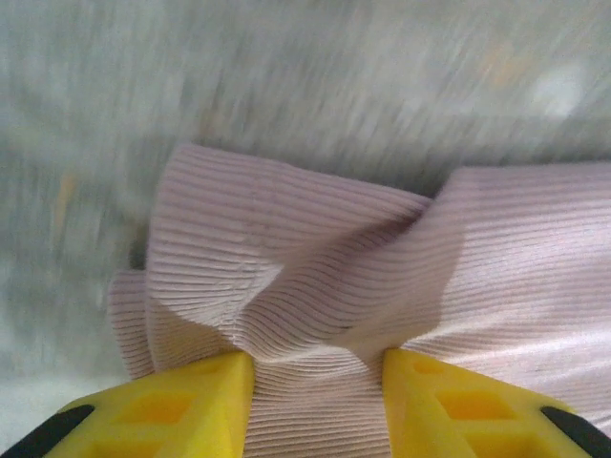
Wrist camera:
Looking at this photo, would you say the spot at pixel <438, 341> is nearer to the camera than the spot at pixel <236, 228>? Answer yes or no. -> no
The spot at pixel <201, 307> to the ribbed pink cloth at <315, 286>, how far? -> 2.3 centimetres
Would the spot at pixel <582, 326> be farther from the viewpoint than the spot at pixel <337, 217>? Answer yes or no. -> yes
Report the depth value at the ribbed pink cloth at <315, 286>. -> 7.7 centimetres
